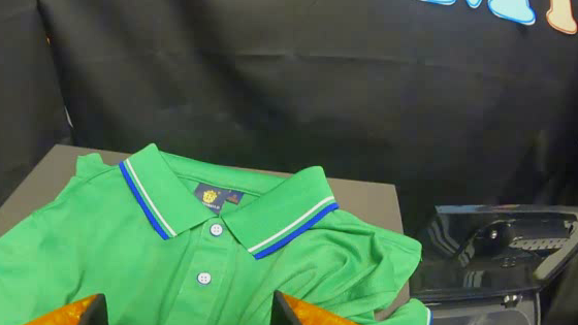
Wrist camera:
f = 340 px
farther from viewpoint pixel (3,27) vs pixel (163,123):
pixel (163,123)
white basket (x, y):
No white basket in view
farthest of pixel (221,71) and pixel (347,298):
pixel (221,71)
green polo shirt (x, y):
(186,279)
